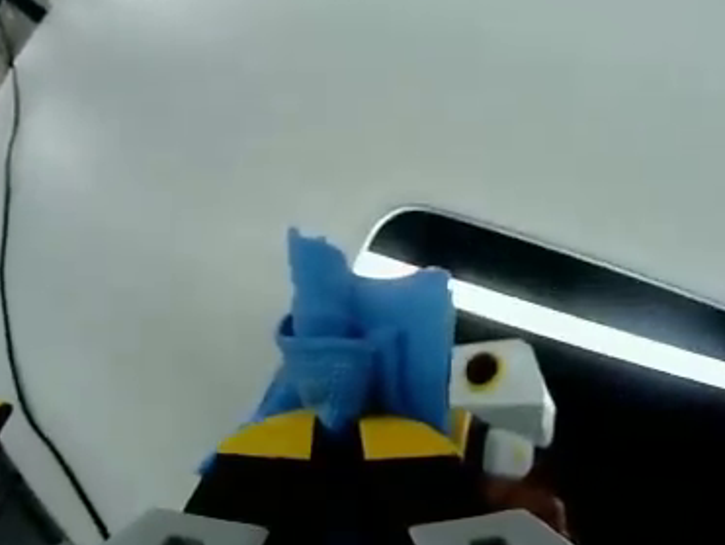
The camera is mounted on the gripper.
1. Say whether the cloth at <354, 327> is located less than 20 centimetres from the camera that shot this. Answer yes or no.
yes
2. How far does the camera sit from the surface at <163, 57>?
roughly 22.9 centimetres
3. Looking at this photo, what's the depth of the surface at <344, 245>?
roughly 15.8 centimetres
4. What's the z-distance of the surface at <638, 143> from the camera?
roughly 13.3 centimetres
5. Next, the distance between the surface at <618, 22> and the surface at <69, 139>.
roughly 36.3 centimetres
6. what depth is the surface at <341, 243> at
roughly 15.9 centimetres
